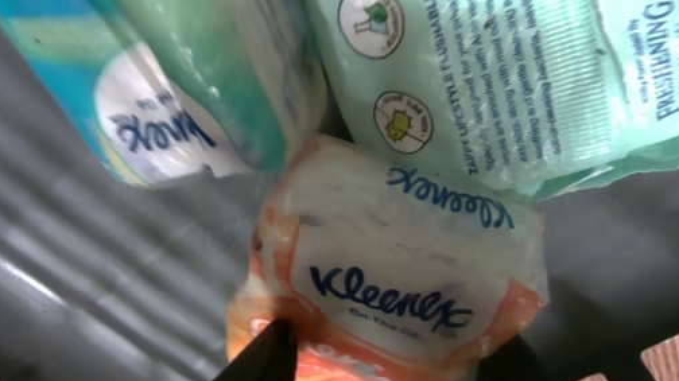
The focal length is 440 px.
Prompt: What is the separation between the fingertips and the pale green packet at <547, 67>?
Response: Around 6.6 cm.

